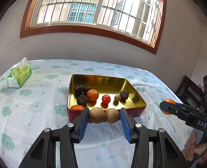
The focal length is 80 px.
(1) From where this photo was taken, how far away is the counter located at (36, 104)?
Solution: 0.193 m
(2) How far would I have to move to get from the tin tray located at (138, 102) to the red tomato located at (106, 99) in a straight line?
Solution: 0.121 m
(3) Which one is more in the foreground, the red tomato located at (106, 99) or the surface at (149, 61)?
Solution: the red tomato located at (106, 99)
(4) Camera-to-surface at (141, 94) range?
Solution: 0.374 m
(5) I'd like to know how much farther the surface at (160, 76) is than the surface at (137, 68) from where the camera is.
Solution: 0.298 m
